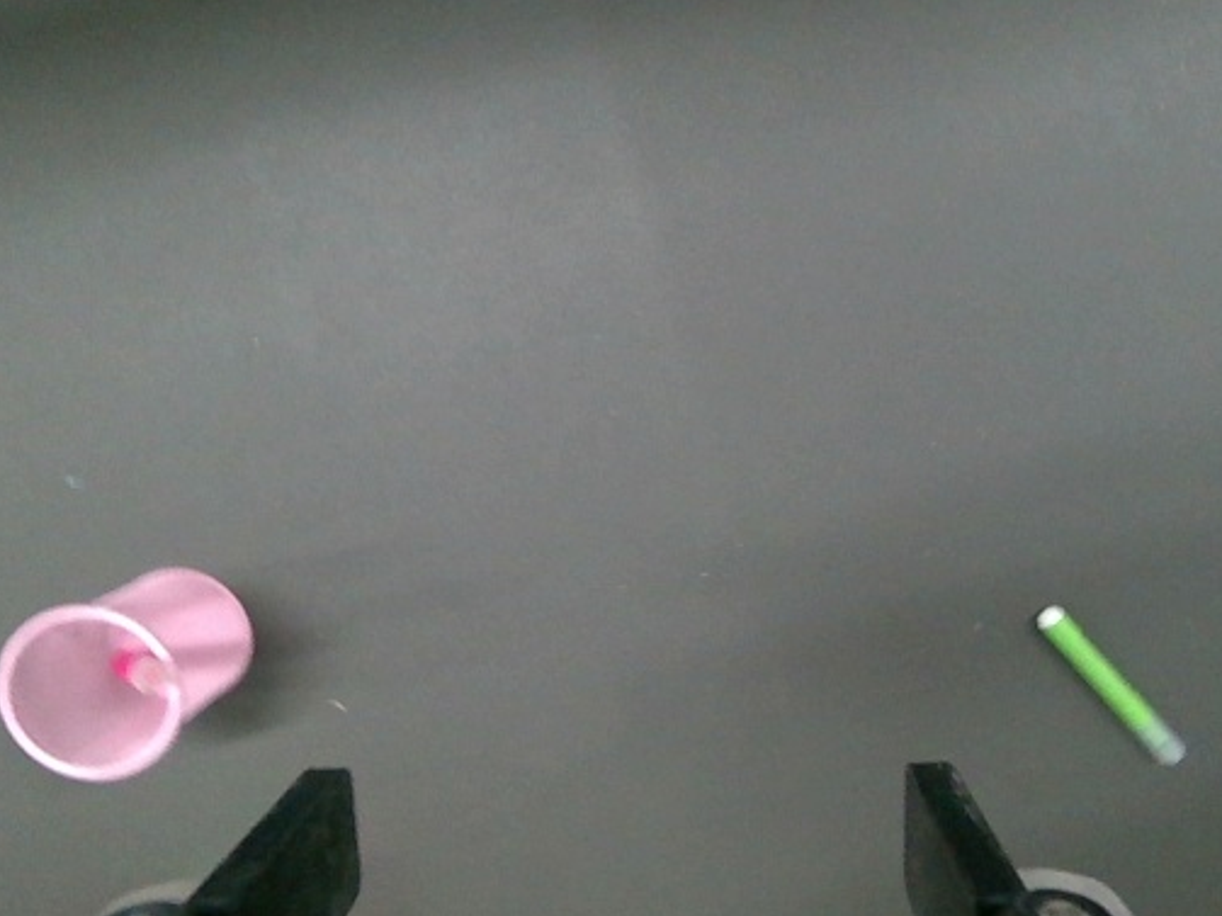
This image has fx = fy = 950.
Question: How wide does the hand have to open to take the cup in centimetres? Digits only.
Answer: 8.7

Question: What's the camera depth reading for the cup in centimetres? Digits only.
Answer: 51.1

